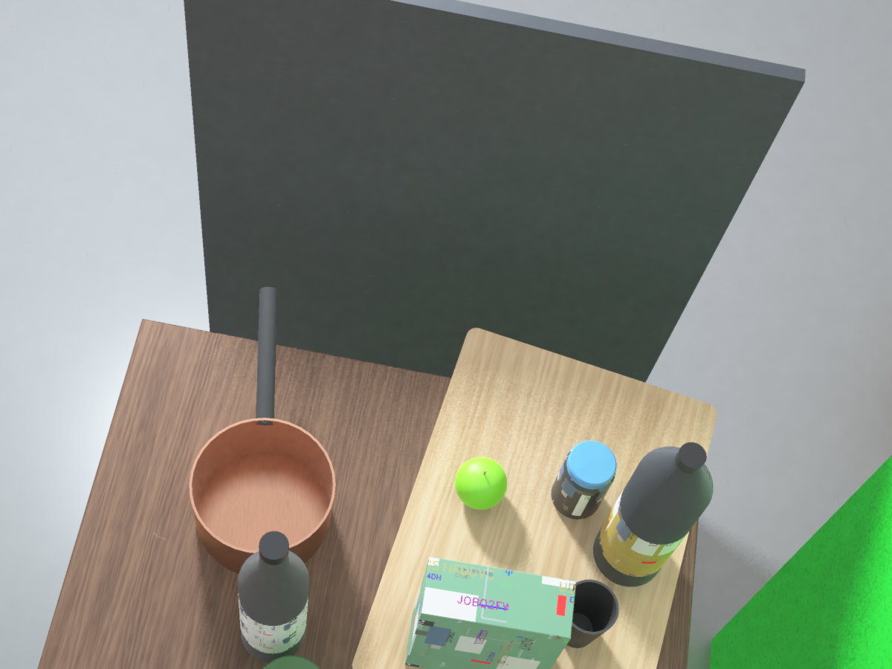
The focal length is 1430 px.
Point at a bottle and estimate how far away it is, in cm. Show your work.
Position in the image: (653, 514)
Edges: (623, 491), (686, 533)
Span in the image = √((686 − 623)² + (533 − 491)²) = 76 px
Real span ≈ 8.3 cm
Distance from the camera = focal length × real span / span in the image = 1430 × 8.3 / 76 = 156.2 cm
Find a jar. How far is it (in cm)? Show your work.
Position in the image: (583, 479)
Edges: (561, 468), (607, 491)
Span in the image = √((607 − 561)² + (491 − 468)²) = 51 px
Real span ≈ 6.1 cm
Distance from the camera = focal length × real span / span in the image = 1430 × 6.1 / 51 = 171.0 cm
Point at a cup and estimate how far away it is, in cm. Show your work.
Position in the image: (592, 612)
Edges: (590, 642), (599, 581)
Span in the image = √((599 − 590)² + (642 − 581)²) = 62 px
Real span ≈ 7.1 cm
Distance from the camera = focal length × real span / span in the image = 1430 × 7.1 / 62 = 163.8 cm
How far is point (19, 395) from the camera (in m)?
2.730
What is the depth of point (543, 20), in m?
1.737
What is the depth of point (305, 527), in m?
1.745
